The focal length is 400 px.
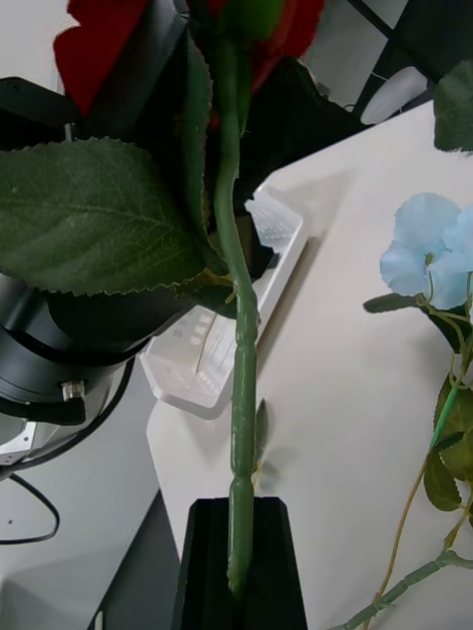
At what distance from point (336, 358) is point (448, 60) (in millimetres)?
2125

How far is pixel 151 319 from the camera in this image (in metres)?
0.167

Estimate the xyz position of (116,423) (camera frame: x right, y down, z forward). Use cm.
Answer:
(-76.2, 69.0, 249.3)

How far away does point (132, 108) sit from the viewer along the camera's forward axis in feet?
0.330

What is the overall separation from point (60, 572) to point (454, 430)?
311.3cm

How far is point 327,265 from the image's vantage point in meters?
0.564

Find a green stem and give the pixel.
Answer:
[241,394]

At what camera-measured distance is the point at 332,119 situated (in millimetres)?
1417

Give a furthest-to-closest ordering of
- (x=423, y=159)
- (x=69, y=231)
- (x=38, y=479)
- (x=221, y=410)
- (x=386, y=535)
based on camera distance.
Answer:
(x=38, y=479)
(x=221, y=410)
(x=423, y=159)
(x=386, y=535)
(x=69, y=231)

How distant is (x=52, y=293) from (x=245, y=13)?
106 mm

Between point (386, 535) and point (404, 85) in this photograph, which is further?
point (404, 85)

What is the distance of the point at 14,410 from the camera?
0.552 feet

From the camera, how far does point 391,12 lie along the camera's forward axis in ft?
8.015

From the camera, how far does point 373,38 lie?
245.0 centimetres

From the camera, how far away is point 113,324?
0.161 meters

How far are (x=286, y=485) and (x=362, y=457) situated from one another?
0.113 m

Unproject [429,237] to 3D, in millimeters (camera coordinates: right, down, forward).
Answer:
(117, -47, 239)

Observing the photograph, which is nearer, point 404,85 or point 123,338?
point 123,338
